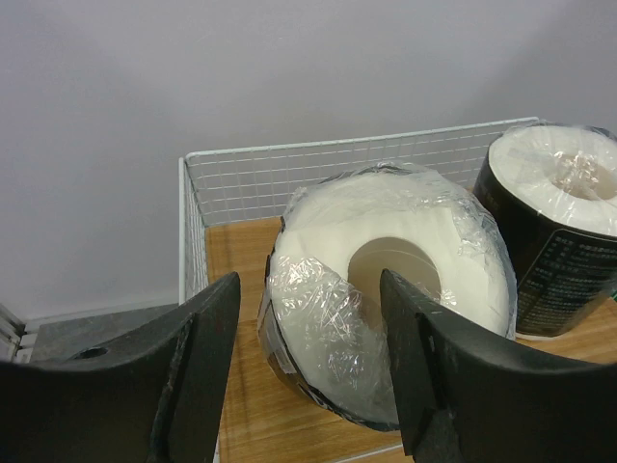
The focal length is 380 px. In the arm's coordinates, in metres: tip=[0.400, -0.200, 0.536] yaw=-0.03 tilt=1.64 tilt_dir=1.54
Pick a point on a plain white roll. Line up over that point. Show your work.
Plain white roll: pixel (536, 159)
Where the gripper would land: (309, 280)
Error right in the picture ≈ 0.128 m
Error up in the picture ≈ 0.088 m
Picture right, in the arm's axes = (cos(yaw), sin(yaw)) = (cos(-0.03), sin(-0.03)) = (1.000, -0.030)
Picture up, in the arm's axes = (-sin(yaw), cos(yaw)) = (0.030, 1.000)
Move = error right · picture right + error up · picture up = 0.128 · (1.000, -0.030) + 0.088 · (0.030, 1.000) = (0.131, 0.084) m
Target = tip + move = (0.400, -0.200) + (0.131, 0.084) = (0.531, -0.116) m
Length of the move = √(0.131² + 0.084²) = 0.156 m
Lined up before moving (within 0.02 m)? 0.156 ≥ 0.02, so no
